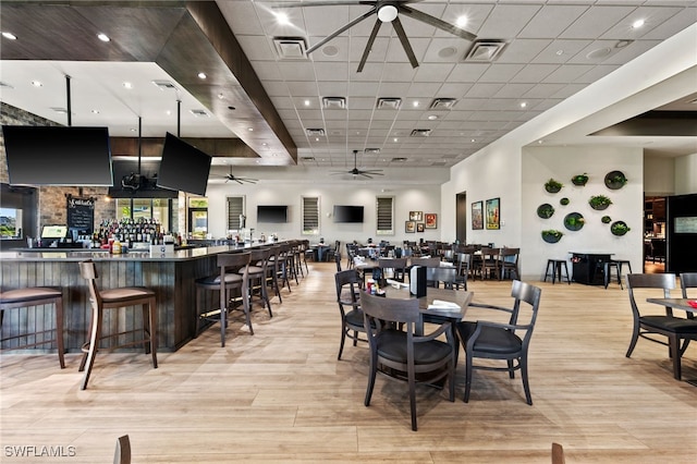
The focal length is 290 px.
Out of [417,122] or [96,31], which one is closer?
[96,31]

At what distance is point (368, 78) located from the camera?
5.05 metres

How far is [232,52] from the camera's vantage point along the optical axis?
13.0 feet

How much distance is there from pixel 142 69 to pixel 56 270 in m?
3.43

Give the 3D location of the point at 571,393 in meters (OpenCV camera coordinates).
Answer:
(1.87, 1.36, 2.46)

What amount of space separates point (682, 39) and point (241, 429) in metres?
6.76

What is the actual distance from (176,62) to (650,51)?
6.69 metres

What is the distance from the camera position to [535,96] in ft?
19.0

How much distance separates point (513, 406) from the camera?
2.28 meters

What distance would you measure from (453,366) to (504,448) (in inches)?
22.8

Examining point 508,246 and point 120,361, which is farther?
point 508,246

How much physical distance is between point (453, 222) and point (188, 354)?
35.5 ft

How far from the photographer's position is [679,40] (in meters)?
3.93

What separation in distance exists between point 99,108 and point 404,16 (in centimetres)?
677

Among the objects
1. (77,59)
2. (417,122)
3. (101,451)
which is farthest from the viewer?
(417,122)

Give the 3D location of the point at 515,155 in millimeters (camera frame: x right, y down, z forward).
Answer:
(4443, -2041, 7781)

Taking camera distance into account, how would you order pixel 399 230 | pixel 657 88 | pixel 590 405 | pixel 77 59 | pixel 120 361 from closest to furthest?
1. pixel 590 405
2. pixel 120 361
3. pixel 77 59
4. pixel 657 88
5. pixel 399 230

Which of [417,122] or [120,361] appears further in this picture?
[417,122]

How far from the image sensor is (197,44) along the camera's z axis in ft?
11.1

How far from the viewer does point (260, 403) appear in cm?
231

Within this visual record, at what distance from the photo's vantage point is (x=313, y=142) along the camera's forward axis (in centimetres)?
866

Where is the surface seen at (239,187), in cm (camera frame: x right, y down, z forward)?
(-493, -199, 1320)

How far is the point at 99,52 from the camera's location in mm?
3512
